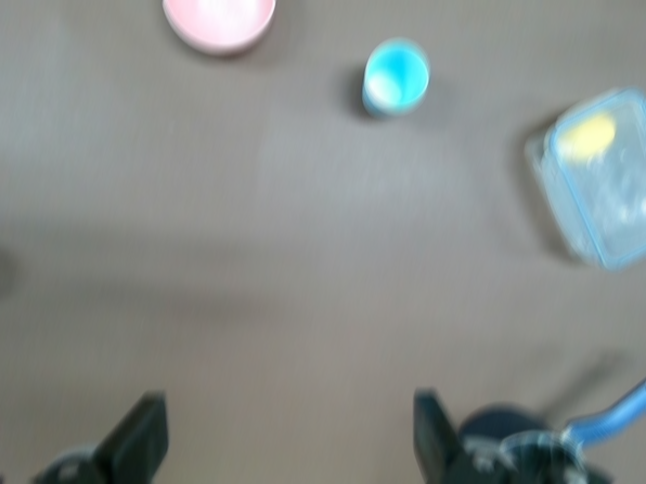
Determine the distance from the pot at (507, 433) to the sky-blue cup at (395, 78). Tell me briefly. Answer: Best guess: 0.498m.
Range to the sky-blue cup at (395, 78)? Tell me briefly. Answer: 0.538m.
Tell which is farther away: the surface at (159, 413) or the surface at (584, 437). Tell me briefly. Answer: The surface at (584, 437) is farther.
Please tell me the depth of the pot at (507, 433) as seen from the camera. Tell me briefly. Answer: Somewhere near 0.565m.
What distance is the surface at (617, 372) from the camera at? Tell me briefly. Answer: It's roughly 0.642m from the lens.
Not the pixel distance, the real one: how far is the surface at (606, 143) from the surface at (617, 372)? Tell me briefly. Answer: Looks like 0.364m.
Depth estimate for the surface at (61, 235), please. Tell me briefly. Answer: I'd estimate 0.573m.
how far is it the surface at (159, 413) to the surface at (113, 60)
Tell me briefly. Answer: Estimated: 0.552m.
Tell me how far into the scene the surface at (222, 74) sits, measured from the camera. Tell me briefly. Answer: Its depth is about 0.560m.
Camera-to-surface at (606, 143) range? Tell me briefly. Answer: That's 0.512m.
